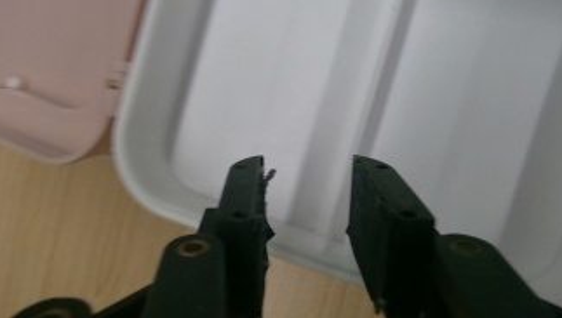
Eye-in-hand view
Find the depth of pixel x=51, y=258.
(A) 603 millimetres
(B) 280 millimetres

B

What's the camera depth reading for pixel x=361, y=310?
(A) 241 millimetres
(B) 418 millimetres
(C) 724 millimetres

A

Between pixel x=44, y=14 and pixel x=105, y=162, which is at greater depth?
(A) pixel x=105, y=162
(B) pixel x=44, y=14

A

